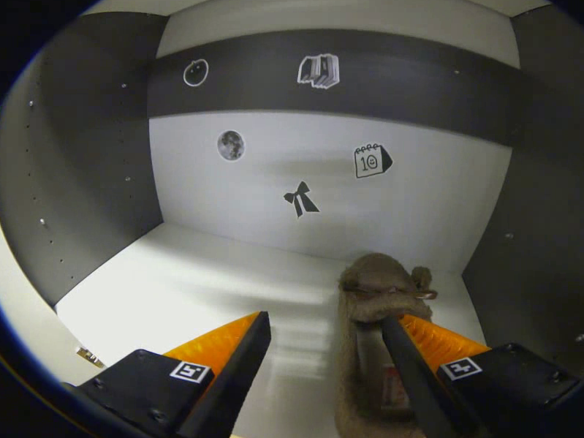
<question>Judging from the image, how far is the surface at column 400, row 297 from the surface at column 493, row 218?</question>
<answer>7.5 in.</answer>
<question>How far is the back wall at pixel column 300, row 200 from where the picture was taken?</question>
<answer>11.0 in.</answer>
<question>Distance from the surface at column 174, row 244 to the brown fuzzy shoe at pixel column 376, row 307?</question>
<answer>11.9 in.</answer>
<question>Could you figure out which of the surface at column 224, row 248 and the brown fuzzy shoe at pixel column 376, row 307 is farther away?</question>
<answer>The surface at column 224, row 248.</answer>
